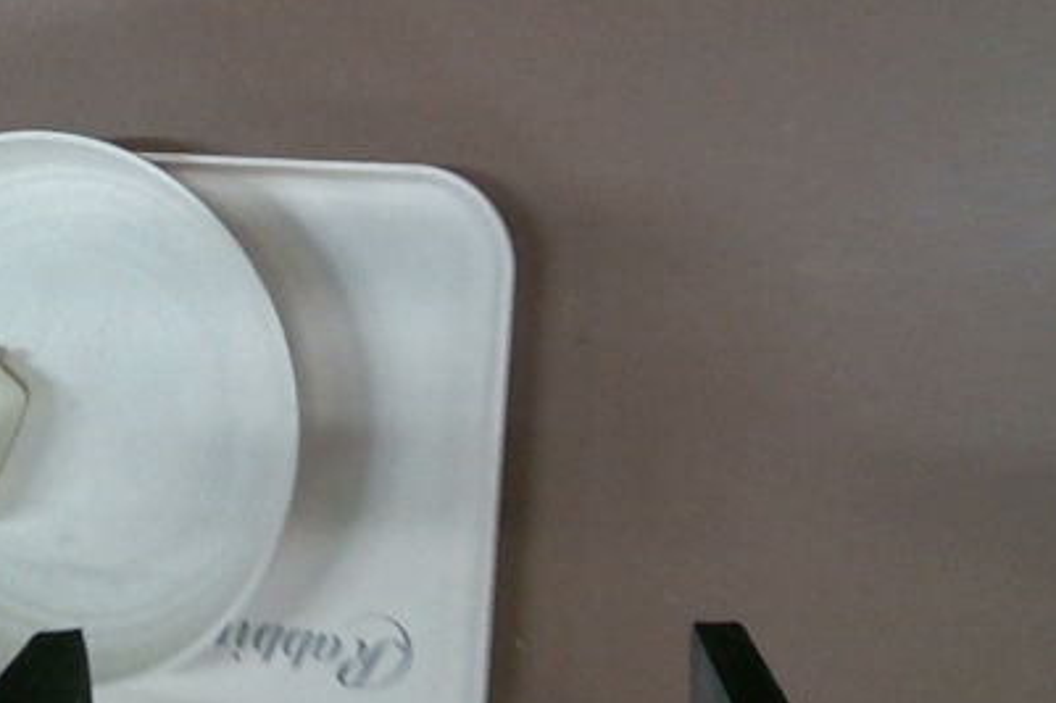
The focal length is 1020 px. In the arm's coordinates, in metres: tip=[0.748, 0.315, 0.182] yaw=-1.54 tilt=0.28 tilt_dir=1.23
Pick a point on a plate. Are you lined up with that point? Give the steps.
Plate: pixel (127, 525)
Where the gripper would land: (565, 442)
Gap right in the picture ≈ -0.163 m
Gap up in the picture ≈ -0.036 m
Picture right, in the arm's axes = (cos(yaw), sin(yaw)) = (cos(-1.54), sin(-1.54)) = (0.031, -1.000)
Picture up, in the arm's axes = (-sin(yaw), cos(yaw)) = (1.000, 0.031)
Move = gap right × picture right + gap up × picture up = -0.163 × (0.031, -1.000) + (-0.036) × (1.000, 0.031) = (-0.041, 0.162) m
New position = tip + move = (0.748, 0.315) + (-0.041, 0.162) = (0.707, 0.477) m
Length of the move = √((-0.041)² + 0.162²) = 0.167 m
Lined up (within 0.02 m)? 0.167 ≥ 0.02, so no
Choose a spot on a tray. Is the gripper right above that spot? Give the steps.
Tray: pixel (338, 691)
Where the gripper would land: (565, 442)
Gap right in the picture ≈ -0.082 m
Gap up in the picture ≈ -0.092 m
Picture right, in the arm's axes = (cos(yaw), sin(yaw)) = (cos(-1.54), sin(-1.54)) = (0.031, -1.000)
Picture up, in the arm's axes = (-sin(yaw), cos(yaw)) = (1.000, 0.031)
Move = gap right × picture right + gap up × picture up = -0.082 × (0.031, -1.000) + (-0.092) × (1.000, 0.031) = (-0.095, 0.079) m
New position = tip + move = (0.748, 0.315) + (-0.095, 0.079) = (0.653, 0.394) m
Length of the move = √((-0.095)² + 0.079²) = 0.124 m
Lined up (within 0.02 m)? 0.124 ≥ 0.02, so no
